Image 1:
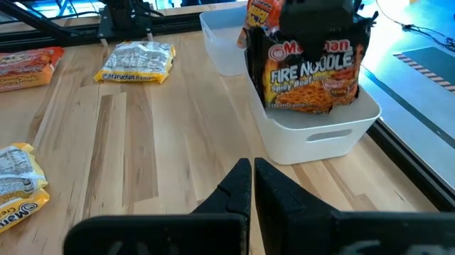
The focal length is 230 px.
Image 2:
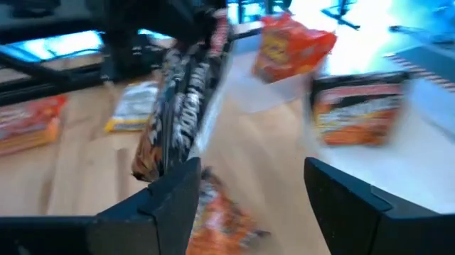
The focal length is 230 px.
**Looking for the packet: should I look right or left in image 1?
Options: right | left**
left

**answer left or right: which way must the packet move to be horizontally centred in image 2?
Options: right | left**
left

